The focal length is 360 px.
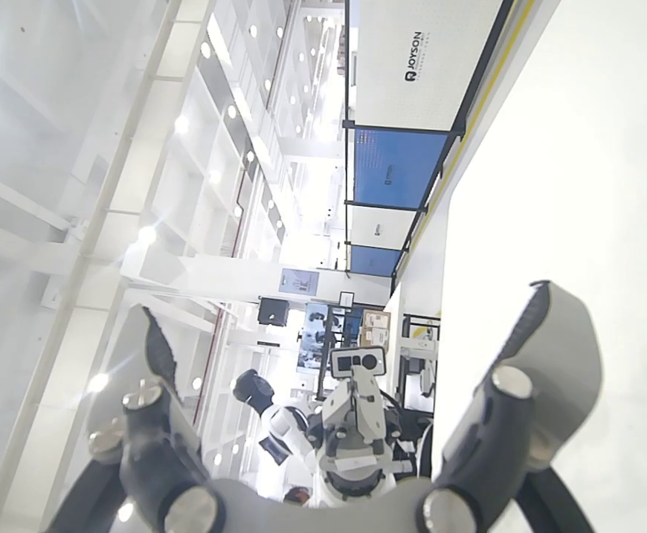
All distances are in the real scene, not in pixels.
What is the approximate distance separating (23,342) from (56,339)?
1.411ft

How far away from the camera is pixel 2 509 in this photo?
16.008 ft

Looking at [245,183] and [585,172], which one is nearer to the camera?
[585,172]

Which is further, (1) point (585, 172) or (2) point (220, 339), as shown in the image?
(2) point (220, 339)

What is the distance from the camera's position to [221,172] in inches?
283.51

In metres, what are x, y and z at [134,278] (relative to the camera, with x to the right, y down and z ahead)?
(-3.289, 0.248, 5.957)

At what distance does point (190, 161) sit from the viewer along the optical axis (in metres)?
7.10

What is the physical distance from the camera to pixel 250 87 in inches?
286.55

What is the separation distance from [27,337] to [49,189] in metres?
2.38

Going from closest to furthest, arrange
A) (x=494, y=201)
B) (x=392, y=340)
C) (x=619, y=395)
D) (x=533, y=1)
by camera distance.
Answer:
(x=619, y=395), (x=494, y=201), (x=392, y=340), (x=533, y=1)

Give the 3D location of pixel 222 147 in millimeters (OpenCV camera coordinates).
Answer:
(-2068, -2460, 7315)

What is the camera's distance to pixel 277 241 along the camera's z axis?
6923 mm

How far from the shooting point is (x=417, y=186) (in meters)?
3.72

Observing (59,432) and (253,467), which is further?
(253,467)

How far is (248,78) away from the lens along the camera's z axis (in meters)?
7.32

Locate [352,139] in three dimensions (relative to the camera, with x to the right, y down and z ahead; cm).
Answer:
(30.3, -119.3, 330.5)

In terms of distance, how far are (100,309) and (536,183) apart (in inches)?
264.30

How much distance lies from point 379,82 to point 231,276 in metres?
3.95

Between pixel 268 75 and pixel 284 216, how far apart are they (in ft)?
10.32

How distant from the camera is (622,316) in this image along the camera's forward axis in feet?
0.74

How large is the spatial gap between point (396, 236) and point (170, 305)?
440.9 centimetres

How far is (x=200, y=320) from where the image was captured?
639.6 cm

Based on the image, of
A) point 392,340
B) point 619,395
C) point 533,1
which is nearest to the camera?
point 619,395
